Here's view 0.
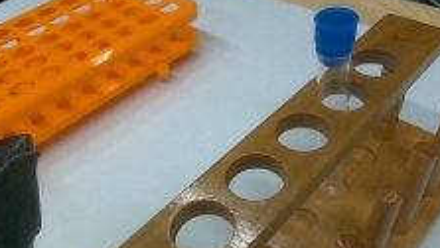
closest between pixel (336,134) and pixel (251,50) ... pixel (336,134)
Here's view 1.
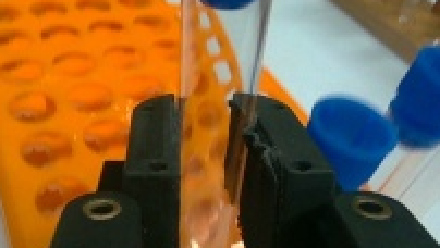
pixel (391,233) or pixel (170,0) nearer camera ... pixel (391,233)
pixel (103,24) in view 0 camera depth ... 35.0 cm
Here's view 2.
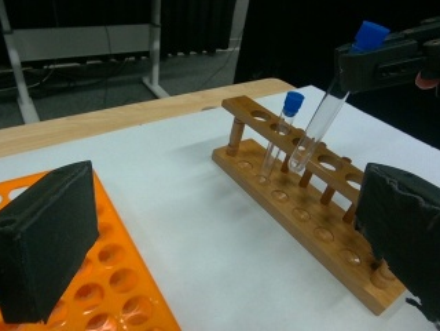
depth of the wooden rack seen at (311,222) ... 31.1 cm
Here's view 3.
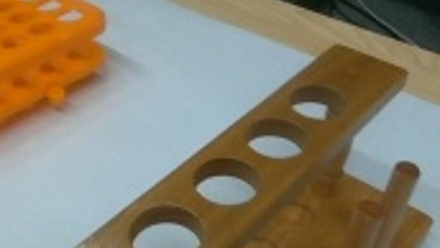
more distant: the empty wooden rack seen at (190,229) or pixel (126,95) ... pixel (126,95)
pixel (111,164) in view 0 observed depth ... 29.5 cm
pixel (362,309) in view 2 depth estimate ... 26.2 cm
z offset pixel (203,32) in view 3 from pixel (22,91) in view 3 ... 10.6 cm
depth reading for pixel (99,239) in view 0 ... 25.1 cm
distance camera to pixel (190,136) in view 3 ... 34.1 cm
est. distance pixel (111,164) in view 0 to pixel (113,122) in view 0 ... 4.3 cm
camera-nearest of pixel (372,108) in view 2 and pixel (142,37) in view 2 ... pixel (372,108) in view 2
